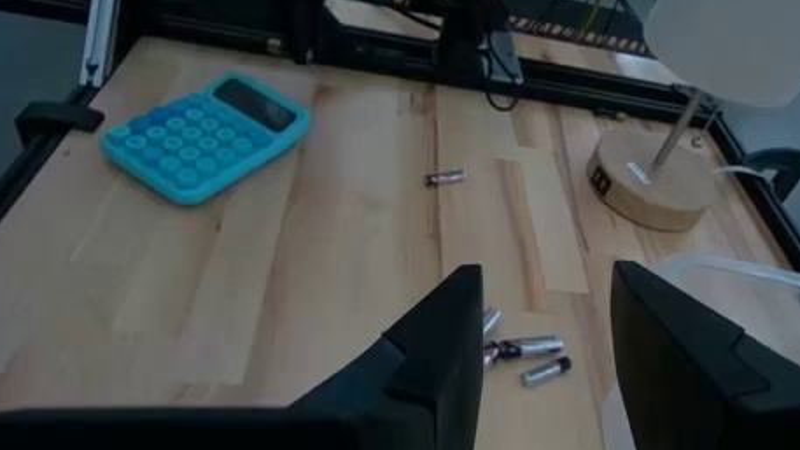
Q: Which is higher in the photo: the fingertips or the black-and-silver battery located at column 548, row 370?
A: the fingertips
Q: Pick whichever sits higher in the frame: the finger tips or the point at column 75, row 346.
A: the finger tips
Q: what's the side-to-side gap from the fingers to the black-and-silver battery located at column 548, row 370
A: right by 39 mm
